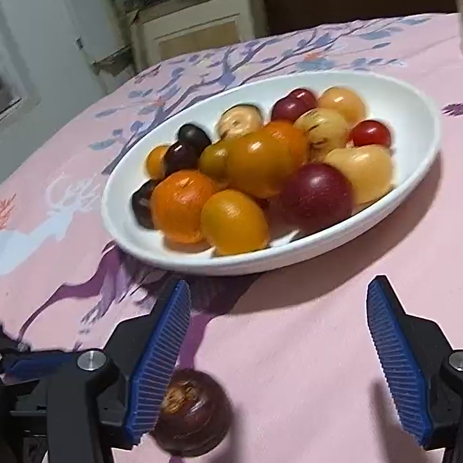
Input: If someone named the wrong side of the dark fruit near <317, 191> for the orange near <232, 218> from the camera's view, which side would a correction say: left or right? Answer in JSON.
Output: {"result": "left"}
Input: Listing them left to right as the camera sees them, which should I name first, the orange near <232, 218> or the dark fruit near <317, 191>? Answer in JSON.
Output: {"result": "the orange"}
